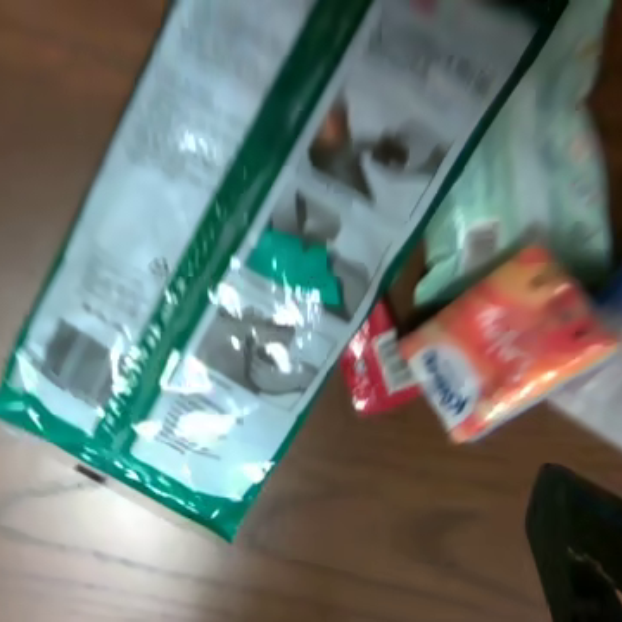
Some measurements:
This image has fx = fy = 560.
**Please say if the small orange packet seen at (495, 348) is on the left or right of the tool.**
Right

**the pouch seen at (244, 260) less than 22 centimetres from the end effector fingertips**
Yep

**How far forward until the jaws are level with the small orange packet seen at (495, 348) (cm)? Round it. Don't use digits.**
Thirteen centimetres

